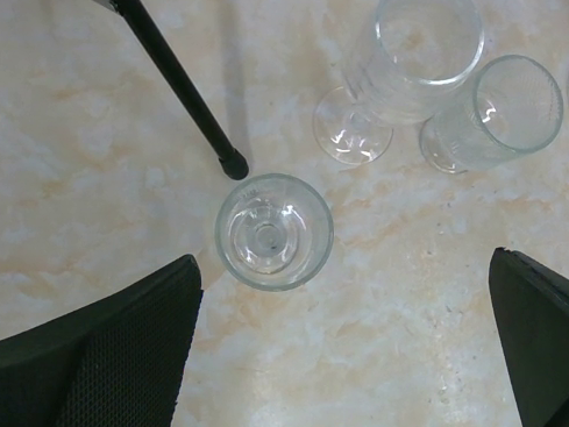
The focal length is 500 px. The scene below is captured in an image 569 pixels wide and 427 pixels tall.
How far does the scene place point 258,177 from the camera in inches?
15.59

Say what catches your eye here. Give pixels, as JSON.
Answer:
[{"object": "standing glass", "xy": [274, 232]}]

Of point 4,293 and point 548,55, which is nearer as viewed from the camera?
point 4,293

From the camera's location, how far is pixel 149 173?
1.319ft

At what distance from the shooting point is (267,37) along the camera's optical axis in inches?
16.60

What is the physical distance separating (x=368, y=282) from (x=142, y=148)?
20.6 cm

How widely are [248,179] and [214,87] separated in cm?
8.2

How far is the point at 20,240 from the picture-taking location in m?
0.390

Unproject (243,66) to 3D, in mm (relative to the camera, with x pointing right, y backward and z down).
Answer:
(-32, -417, -120)

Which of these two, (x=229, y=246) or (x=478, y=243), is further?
(x=478, y=243)

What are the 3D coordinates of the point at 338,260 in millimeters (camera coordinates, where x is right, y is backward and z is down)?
(44, -407, 38)

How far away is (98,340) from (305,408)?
329 mm

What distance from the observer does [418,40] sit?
0.246 meters

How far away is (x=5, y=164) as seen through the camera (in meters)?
0.394

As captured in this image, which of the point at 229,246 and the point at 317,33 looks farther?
the point at 317,33

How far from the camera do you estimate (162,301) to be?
12.3cm

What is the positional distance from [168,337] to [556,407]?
8.9 cm

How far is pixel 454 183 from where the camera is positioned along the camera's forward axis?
16.59 inches
